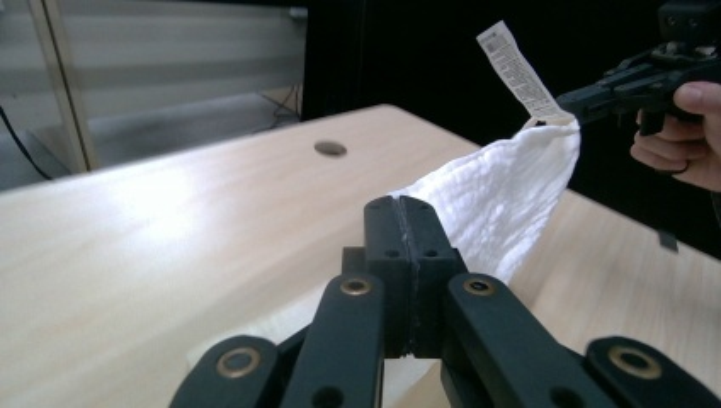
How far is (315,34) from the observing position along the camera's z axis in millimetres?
1373

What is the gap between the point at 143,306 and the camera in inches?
10.85

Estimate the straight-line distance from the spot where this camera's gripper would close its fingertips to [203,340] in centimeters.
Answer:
21.2

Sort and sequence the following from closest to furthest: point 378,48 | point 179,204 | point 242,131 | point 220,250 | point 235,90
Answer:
point 220,250 → point 179,204 → point 378,48 → point 235,90 → point 242,131

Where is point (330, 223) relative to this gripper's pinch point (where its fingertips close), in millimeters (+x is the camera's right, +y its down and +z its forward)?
(-42, 13, 285)

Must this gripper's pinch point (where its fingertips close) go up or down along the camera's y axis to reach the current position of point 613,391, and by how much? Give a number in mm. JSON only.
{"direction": "down", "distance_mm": 18}

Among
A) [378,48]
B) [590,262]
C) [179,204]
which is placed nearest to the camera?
[179,204]

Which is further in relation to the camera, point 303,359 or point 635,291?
point 635,291

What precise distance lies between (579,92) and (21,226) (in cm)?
48.3

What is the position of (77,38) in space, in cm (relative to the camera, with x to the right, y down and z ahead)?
(-89.7, -52.6, 115.8)

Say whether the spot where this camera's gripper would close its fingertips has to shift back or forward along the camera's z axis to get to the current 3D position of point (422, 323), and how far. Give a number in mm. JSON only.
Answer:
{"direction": "back", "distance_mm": 36}

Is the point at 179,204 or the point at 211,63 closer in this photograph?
the point at 179,204

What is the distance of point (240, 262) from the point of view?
32.9cm

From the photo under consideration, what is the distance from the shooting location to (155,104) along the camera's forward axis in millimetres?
1447

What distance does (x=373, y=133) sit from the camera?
60.8 cm

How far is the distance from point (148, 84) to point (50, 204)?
1249mm

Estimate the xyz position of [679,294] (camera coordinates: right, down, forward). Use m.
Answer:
(0.358, 0.102, 0.412)

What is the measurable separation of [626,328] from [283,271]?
331 millimetres

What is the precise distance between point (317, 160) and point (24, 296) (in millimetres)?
325

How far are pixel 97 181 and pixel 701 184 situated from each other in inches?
23.10

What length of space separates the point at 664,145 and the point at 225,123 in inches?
74.07

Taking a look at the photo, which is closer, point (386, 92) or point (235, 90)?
point (386, 92)

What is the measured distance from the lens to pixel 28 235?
309 millimetres

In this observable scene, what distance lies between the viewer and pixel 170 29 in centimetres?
135.1

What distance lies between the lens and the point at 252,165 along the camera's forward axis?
1.513 feet

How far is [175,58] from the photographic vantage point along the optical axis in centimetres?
141.6

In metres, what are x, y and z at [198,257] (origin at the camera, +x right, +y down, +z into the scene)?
(-0.143, 0.047, 0.324)
